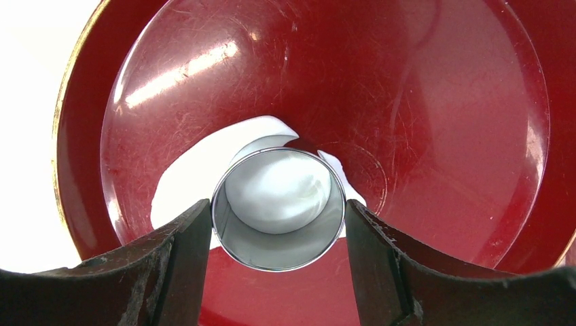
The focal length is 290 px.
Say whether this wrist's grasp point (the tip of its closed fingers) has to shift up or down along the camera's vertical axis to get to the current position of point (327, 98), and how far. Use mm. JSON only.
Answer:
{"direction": "up", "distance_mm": 59}

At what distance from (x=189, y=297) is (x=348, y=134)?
4.73 inches

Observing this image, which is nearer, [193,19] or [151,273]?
[151,273]

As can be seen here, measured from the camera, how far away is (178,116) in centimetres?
16.5

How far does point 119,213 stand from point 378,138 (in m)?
0.166

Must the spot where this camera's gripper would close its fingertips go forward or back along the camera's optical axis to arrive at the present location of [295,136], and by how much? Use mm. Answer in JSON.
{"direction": "forward", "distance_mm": 24}

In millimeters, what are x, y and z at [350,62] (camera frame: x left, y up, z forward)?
(-34, 57, 161)

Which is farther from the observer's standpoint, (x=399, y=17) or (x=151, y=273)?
(x=399, y=17)

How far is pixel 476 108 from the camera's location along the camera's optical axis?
0.174 metres

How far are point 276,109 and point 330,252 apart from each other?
0.105 meters

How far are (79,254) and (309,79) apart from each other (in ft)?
0.528

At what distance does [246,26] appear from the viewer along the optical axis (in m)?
0.152

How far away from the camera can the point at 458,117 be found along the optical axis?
0.176m

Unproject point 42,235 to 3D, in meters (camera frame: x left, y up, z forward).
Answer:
(0.158, -0.045, 0.187)

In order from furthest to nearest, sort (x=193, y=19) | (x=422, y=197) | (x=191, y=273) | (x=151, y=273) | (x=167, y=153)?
(x=422, y=197), (x=167, y=153), (x=193, y=19), (x=191, y=273), (x=151, y=273)

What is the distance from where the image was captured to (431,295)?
60 mm

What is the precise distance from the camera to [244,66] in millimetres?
158

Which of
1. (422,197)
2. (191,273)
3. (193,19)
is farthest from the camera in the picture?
(422,197)

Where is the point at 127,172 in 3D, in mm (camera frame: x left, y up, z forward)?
(96, -5, 174)

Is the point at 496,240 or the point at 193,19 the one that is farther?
the point at 496,240

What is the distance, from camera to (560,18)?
0.151 metres

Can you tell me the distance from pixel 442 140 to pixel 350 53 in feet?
0.258

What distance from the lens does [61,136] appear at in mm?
144

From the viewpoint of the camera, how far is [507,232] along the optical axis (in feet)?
0.670

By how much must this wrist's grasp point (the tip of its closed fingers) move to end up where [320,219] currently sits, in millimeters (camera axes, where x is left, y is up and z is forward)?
(-23, -12, 26)

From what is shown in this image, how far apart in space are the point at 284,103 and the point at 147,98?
0.076 m

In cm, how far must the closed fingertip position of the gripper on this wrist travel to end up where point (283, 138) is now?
4.1
